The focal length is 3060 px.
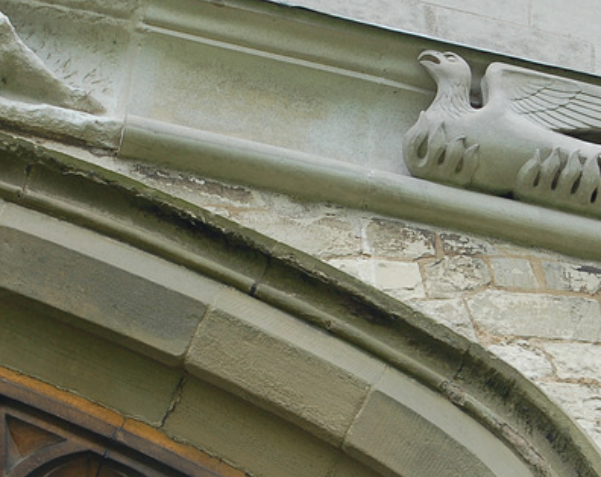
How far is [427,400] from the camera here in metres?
6.73

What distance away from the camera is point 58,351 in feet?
22.8

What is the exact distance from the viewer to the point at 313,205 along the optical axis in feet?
24.1

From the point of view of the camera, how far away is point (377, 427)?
6.73 m

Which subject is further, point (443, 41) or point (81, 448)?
point (443, 41)

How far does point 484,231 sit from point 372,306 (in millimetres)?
730

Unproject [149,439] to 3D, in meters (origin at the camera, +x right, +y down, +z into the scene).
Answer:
(-0.34, 0.45, 6.86)

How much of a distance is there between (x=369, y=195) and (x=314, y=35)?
64cm

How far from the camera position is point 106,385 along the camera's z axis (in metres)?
6.93

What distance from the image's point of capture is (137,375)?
695 centimetres

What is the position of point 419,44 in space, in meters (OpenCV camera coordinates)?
(0.31, -0.50, 7.95)

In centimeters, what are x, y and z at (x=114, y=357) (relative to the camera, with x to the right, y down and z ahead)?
(-42, 27, 695)

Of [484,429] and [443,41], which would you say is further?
[443,41]

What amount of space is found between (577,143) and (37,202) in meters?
1.52

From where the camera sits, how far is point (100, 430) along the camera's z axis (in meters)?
6.78

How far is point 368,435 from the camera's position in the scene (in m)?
6.74

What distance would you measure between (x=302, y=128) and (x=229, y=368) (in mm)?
1089

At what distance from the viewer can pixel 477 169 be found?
24.8 feet

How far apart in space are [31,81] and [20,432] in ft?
3.26

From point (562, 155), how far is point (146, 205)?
1217mm
